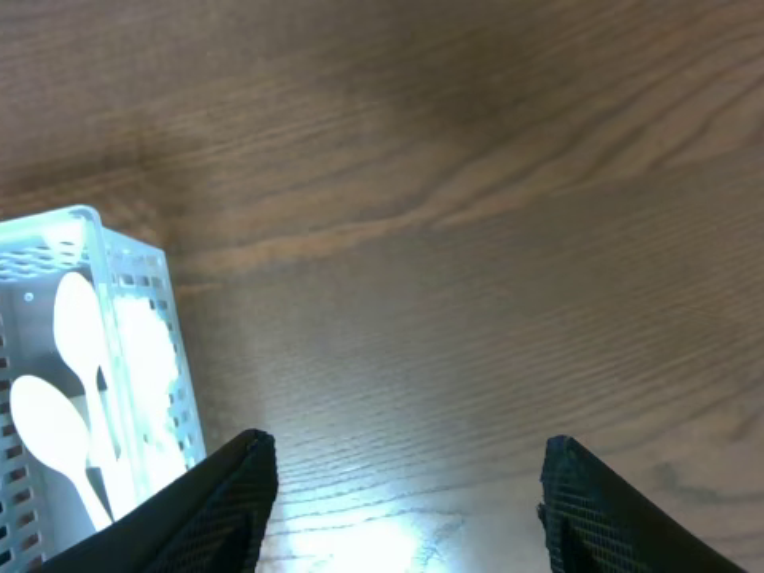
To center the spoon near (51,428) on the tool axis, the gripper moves 21.2 cm left and 13.4 cm down.
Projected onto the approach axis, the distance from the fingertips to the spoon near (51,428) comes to 16.8 cm.
